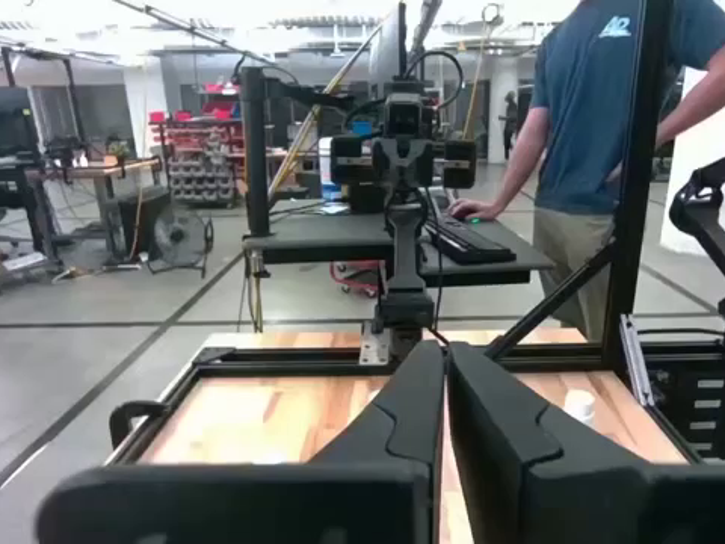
Any idea how far the spot at pixel (298,204) is from the spot at pixel (174,168) (m)? Leave out the unit.
Answer:
3.83
Determine whether the spot at pixel (109,174) is located at a distance greater than 8 m from the camera. Reply YES or NO.
Answer:
NO
how far behind the spot at pixel (630,186), depth-wise, is the spot at pixel (298,204) (m)? Leave out the unit.
Answer:
0.81
